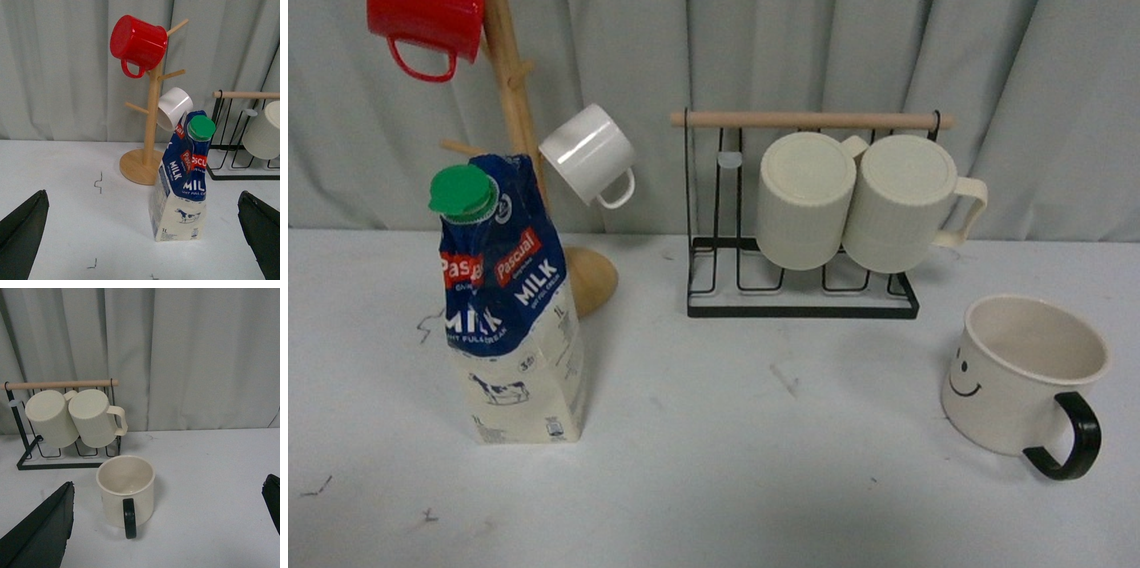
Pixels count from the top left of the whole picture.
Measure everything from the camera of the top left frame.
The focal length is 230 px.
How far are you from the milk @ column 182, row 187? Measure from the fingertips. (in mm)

225 mm

